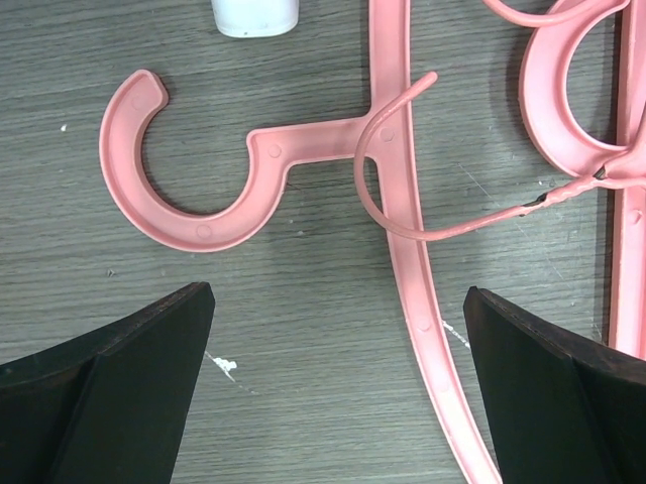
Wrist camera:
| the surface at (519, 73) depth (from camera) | 17 centimetres. |
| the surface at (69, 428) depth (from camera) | 8 centimetres. |
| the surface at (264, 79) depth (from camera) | 18 centimetres. |
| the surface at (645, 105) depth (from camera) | 15 centimetres. |
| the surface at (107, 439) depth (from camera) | 9 centimetres. |
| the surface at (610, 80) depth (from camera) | 17 centimetres. |
